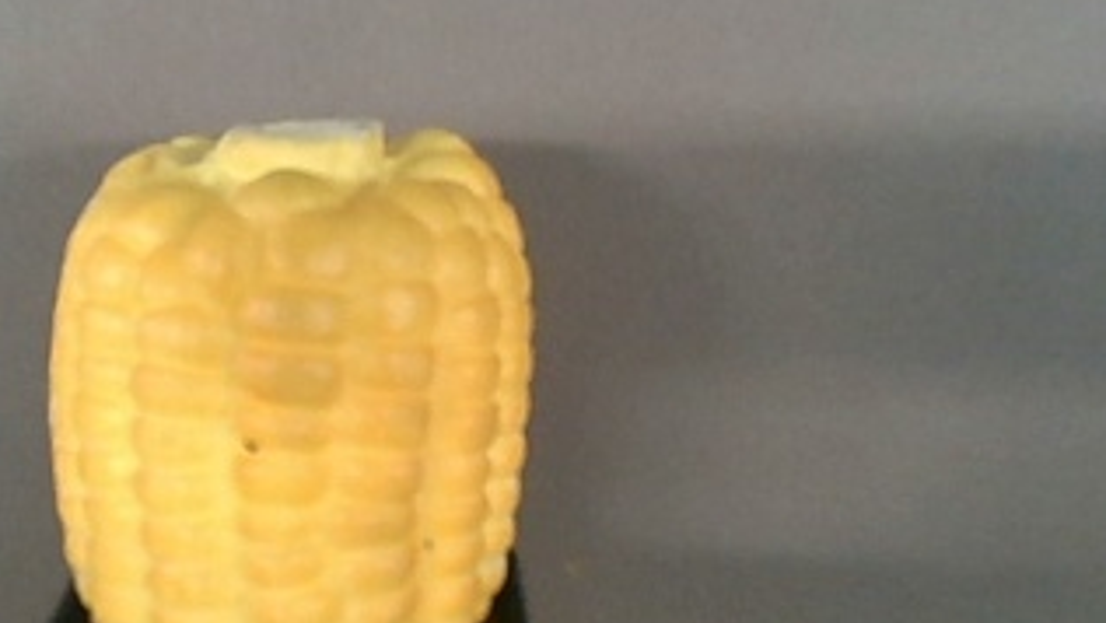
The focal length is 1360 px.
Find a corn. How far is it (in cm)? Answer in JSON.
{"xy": [292, 313], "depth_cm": 12.6}
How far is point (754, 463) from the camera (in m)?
0.172
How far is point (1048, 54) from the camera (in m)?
0.165
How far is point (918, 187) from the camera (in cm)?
16.7
